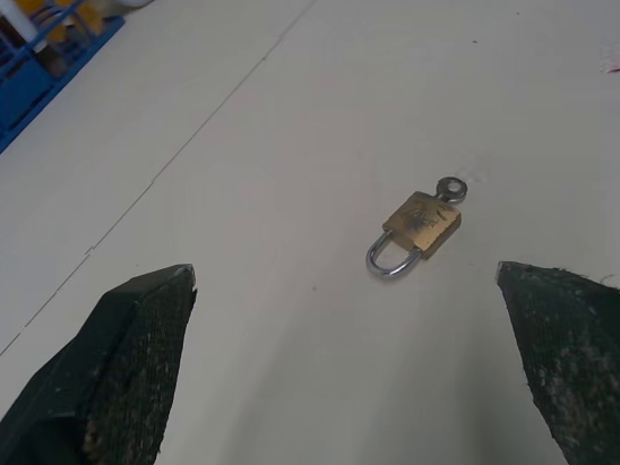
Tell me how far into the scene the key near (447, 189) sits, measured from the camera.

about 197 millimeters

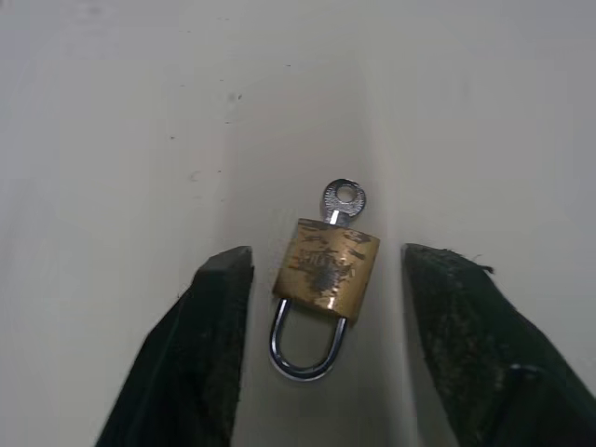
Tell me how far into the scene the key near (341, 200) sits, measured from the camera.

about 108 millimeters

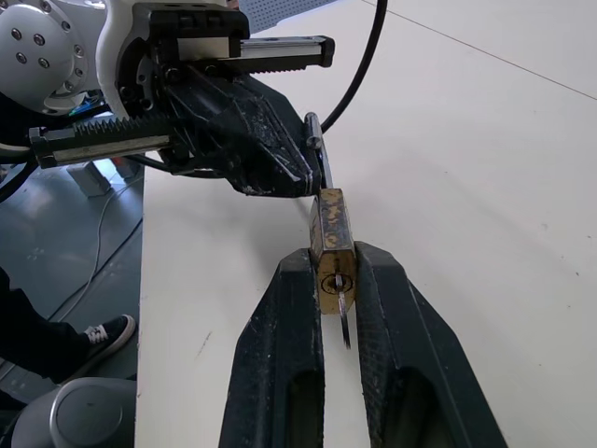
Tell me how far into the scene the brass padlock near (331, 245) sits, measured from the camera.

about 91 millimeters

